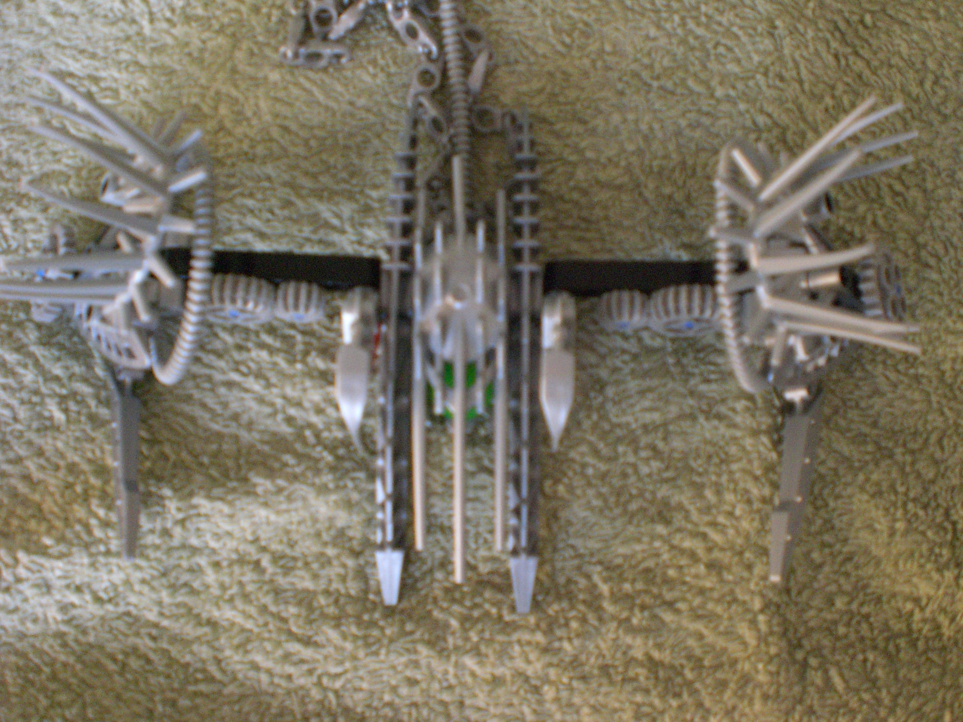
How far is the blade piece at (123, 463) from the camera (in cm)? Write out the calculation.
Endpoints: (124, 379), (131, 558)
Real span ≈ 5.5 cm
Apparent span = √((131 - 124)² + (558 - 379)²) = 179 px
Focal length ≈ 1060 px
Distance from the camera = focal length · real span / apparent span = 1060 · 5.5 / 179 = 32.6 cm
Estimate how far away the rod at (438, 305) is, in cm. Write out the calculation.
Endpoints: (437, 221), (437, 414)
Real span ≈ 5.5 cm
Apparent span = 414 - 221 = 193 px
Distance from the camera = focal length · real span / apparent span = 1060 · 5.5 / 193 = 30.2 cm
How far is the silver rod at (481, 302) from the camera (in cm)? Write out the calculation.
Endpoints: (480, 220), (480, 413)
Real span ≈ 5.5 cm
Apparent span = 413 - 220 = 193 px
Distance from the camera = focal length · real span / apparent span = 1060 · 5.5 / 193 = 30.2 cm
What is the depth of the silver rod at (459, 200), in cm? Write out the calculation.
Endpoints: (458, 154), (460, 246)
Real span ≈ 2.5 cm
Apparent span = √((460 - 458)² + (246 - 154)²) = 92 px
Distance from the camera = focal length · real span / apparent span = 1060 · 2.5 / 92 = 28.8 cm
